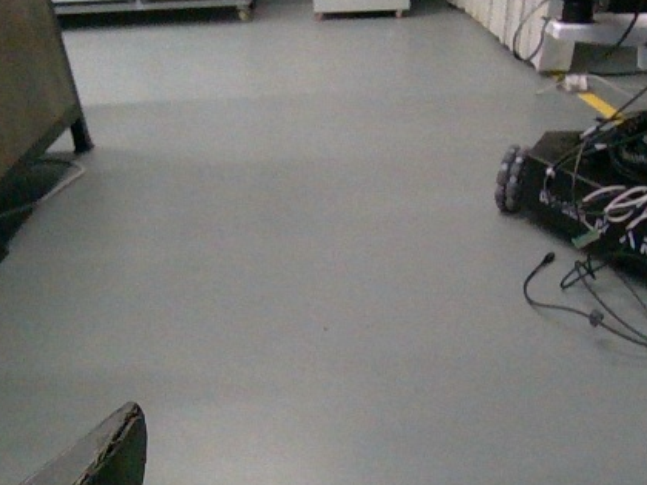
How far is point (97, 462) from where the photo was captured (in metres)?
0.081

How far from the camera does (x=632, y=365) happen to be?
91.3 cm

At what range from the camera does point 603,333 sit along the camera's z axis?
0.987m

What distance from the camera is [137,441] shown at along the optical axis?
0.094m

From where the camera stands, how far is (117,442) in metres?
0.087

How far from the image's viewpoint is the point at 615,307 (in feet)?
3.471

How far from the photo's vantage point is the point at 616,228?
105.6cm
